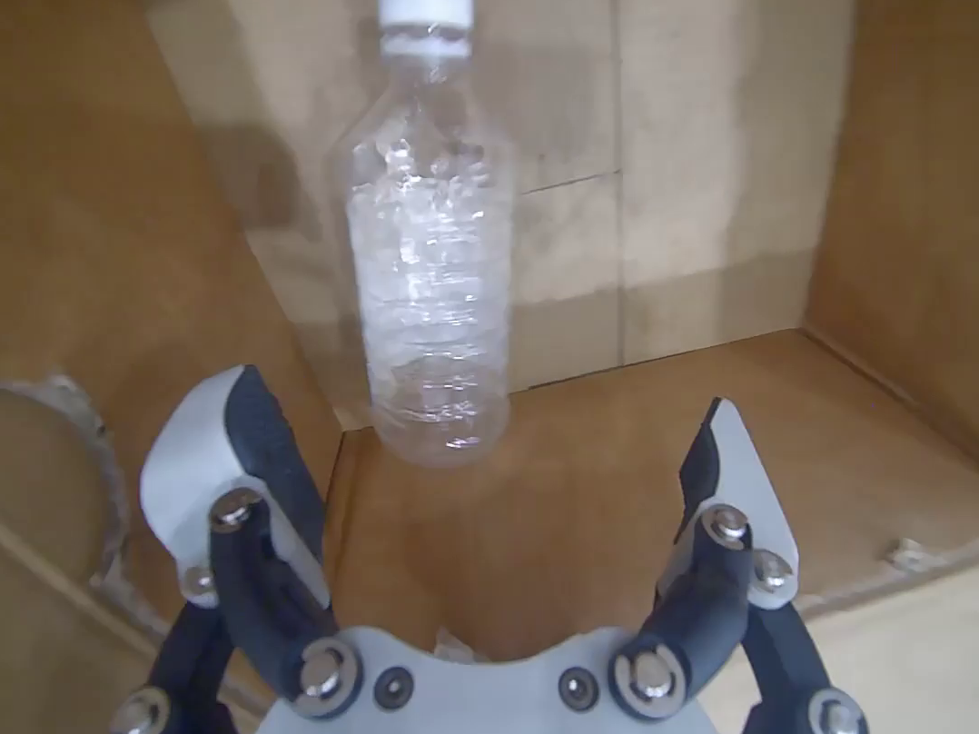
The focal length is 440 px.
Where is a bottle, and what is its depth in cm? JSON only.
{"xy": [428, 169], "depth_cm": 15.0}
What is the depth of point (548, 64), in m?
0.179
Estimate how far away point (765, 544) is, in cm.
8.3
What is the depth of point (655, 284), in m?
0.239
